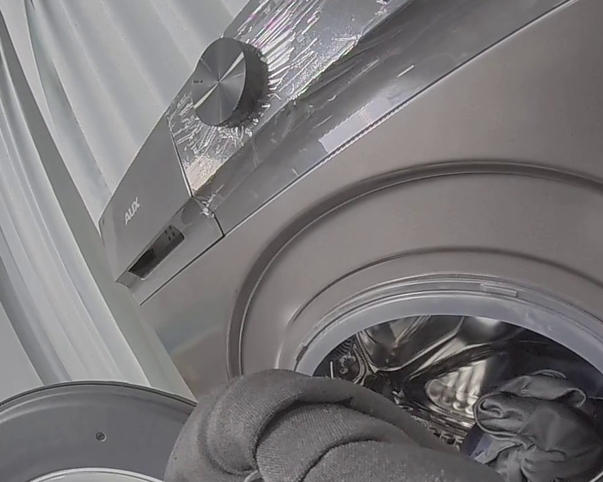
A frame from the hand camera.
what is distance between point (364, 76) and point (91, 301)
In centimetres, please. ~143.9 centimeters.
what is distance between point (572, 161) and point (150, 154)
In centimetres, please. ~31.9 centimeters.
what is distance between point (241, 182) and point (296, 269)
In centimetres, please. ~7.6 centimeters.
